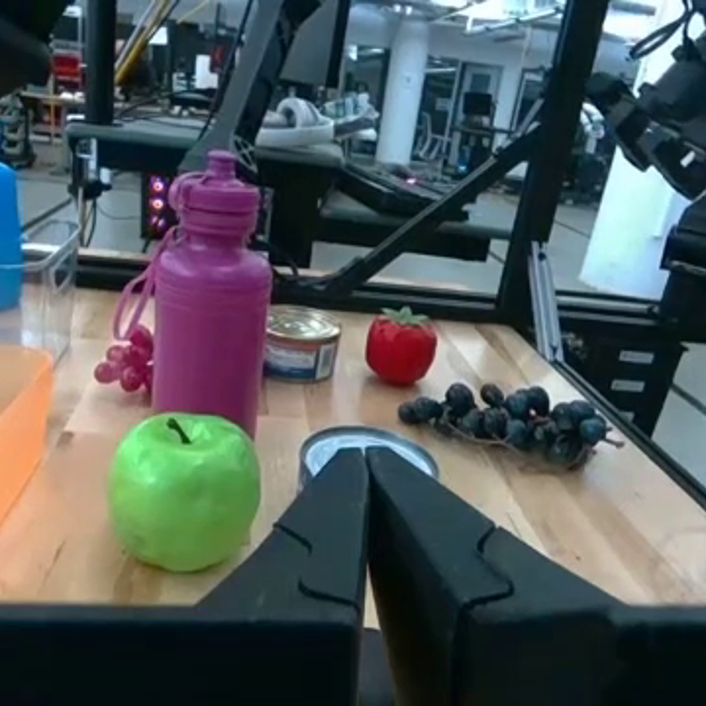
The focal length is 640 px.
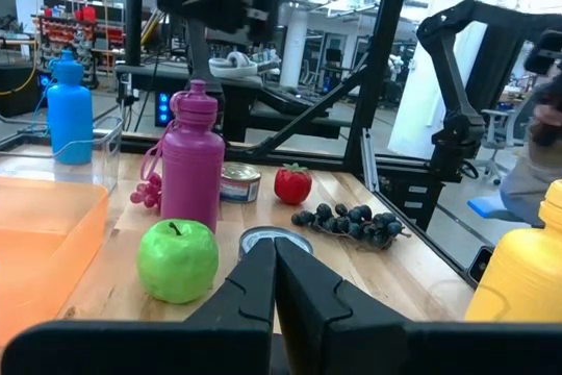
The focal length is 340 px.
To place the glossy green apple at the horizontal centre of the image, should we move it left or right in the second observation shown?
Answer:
right
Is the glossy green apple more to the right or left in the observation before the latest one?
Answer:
left
